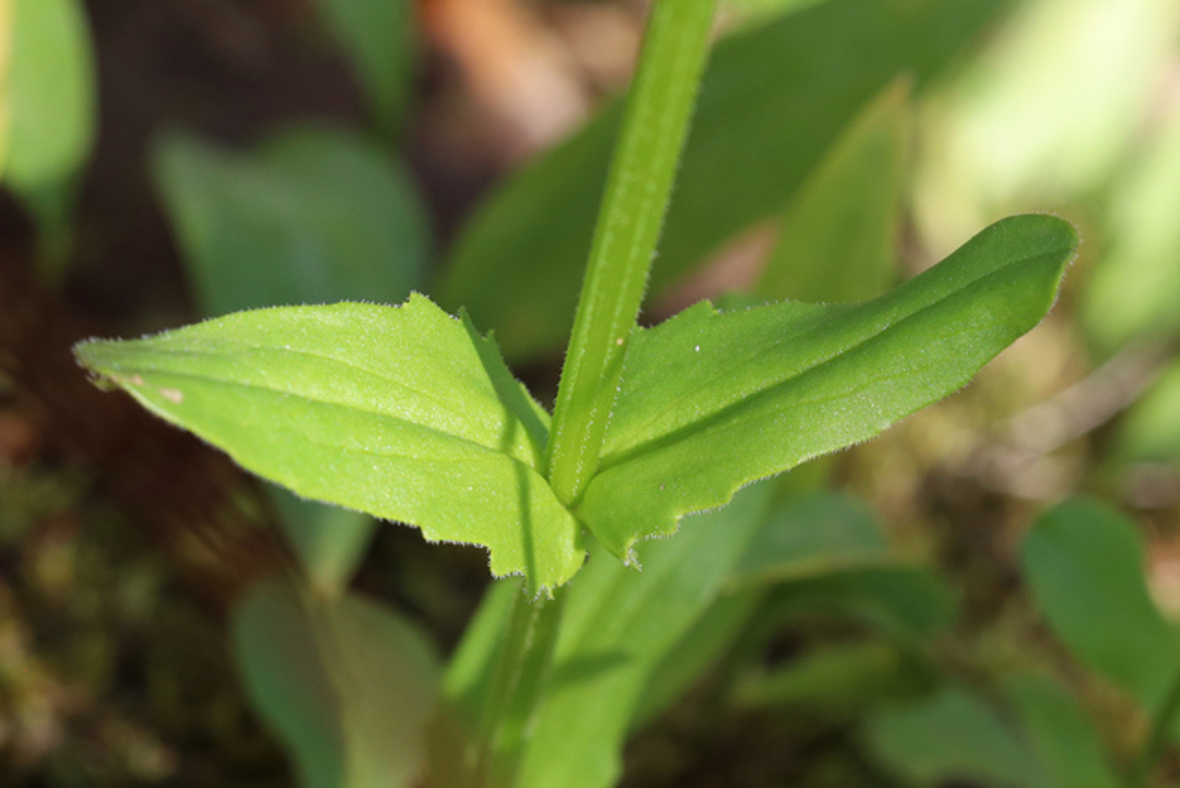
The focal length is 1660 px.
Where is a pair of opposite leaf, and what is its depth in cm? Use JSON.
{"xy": [666, 416], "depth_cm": 8.9}
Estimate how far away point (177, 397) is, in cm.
7.6
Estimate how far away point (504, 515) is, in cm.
8.5
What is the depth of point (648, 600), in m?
0.116
